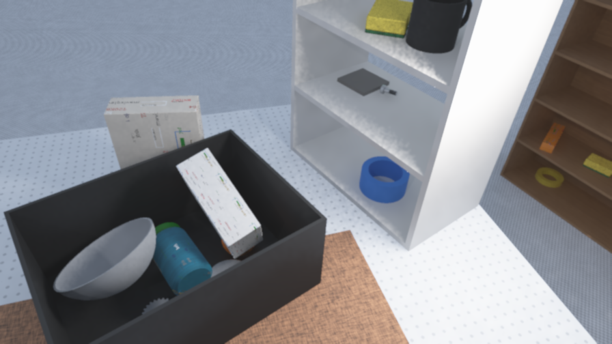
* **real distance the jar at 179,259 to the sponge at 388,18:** 53.9 cm
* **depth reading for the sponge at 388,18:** 75.2 cm
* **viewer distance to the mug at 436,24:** 68.8 cm
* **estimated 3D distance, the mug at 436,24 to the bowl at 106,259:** 68.0 cm
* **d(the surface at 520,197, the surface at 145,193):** 166.2 cm
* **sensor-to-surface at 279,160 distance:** 106.3 cm
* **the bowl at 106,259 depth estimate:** 75.5 cm
